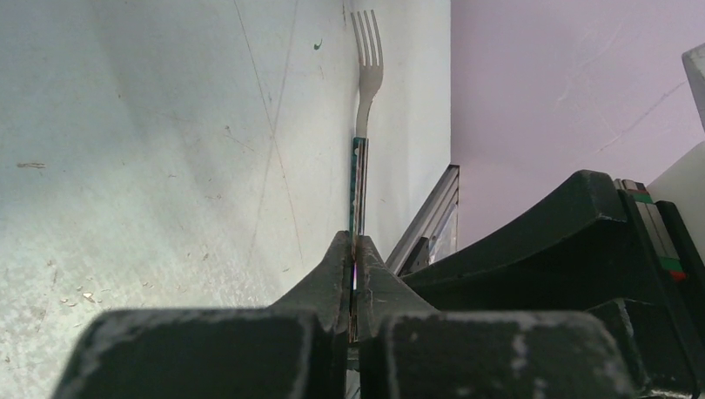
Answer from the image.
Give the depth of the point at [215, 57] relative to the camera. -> Close to 0.190 m.
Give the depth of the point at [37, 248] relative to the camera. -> Close to 0.134 m.
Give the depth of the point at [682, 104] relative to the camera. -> Close to 0.505 m.
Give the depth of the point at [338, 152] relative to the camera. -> Close to 0.311 m.
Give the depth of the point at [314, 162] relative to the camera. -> Close to 0.282 m.
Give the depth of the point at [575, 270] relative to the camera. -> Close to 0.133 m.
